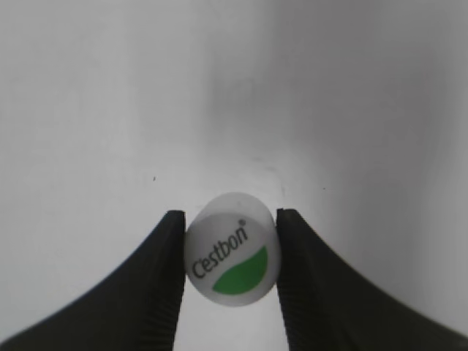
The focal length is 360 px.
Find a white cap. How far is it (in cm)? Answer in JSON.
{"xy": [232, 251], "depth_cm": 10.6}
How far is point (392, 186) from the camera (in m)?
0.170
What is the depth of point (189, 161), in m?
0.180
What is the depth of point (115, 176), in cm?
18.6
